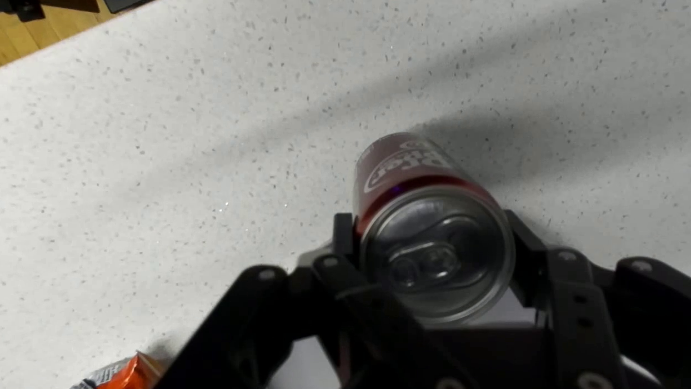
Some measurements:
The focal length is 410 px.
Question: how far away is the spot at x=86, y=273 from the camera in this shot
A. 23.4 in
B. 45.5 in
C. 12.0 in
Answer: C.

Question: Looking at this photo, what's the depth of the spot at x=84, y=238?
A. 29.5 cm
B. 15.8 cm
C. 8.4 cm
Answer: A.

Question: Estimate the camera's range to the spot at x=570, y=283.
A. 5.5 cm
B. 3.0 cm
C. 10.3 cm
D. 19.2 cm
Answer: C.

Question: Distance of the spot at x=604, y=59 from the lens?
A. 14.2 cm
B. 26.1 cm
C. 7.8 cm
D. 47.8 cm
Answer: B.

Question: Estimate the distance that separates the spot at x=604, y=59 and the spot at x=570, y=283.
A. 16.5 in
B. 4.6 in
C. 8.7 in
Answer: C.

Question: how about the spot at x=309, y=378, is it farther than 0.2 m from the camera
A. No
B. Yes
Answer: B.

